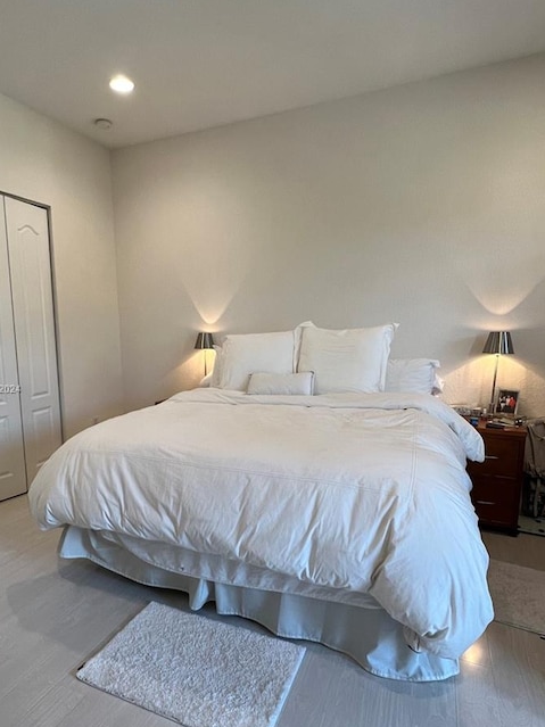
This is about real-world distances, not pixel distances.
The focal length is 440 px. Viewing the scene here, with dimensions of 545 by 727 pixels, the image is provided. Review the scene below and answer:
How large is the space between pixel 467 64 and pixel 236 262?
1.97m

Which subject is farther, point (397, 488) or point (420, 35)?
point (420, 35)

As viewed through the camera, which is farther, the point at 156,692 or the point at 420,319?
the point at 420,319

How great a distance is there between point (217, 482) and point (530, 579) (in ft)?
5.42

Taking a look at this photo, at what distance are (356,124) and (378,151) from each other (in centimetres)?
26

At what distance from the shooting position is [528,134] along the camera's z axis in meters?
2.95

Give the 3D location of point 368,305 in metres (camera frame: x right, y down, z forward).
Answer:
(0.69, -0.42, 3.36)

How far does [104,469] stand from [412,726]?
1390mm

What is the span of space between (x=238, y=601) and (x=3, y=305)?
2564 millimetres

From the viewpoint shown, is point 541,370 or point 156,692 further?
point 541,370

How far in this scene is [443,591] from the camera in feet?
4.30

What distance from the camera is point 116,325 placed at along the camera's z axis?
163 inches

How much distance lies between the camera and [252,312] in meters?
3.68

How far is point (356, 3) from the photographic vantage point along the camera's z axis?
2.35m

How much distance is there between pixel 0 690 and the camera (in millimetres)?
1360

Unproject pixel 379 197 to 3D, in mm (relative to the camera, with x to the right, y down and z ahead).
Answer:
(748, -1175, 3303)

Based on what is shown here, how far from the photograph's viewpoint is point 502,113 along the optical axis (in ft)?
9.85

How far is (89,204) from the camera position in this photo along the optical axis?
378 cm

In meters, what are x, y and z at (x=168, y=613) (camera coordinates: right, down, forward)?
(-0.44, 1.06, 1.77)

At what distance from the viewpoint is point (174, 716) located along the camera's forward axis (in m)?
1.30

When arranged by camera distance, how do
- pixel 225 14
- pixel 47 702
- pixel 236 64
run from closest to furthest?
pixel 47 702
pixel 225 14
pixel 236 64

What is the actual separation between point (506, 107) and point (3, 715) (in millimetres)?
3949

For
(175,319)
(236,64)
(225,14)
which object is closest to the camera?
(225,14)
